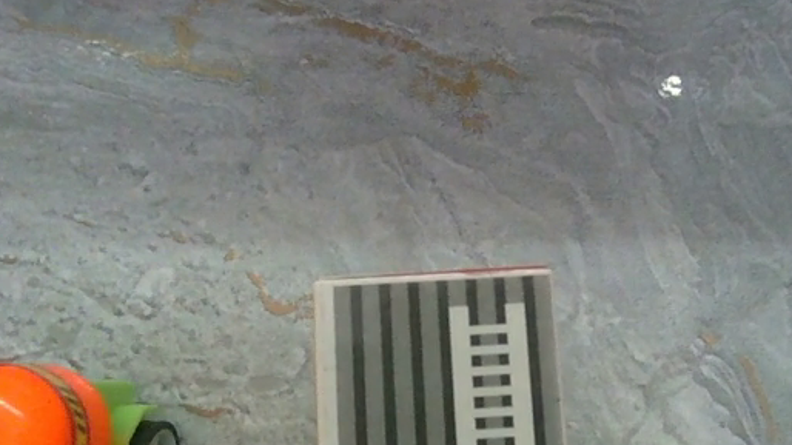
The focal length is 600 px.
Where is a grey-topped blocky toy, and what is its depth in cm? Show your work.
Position in the image: (441, 422)
Edge pixels: (319, 420), (559, 405)
Size in the image = sqrt((559 - 319)**2 + (420 - 405)**2) = 240 px
Actual size ~ 2.9 cm
Distance = focal length * actual size / size in the image = 600 * 2.9 / 240 = 7.2 cm
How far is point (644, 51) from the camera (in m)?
0.108
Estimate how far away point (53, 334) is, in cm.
9.9
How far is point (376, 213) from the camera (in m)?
0.103
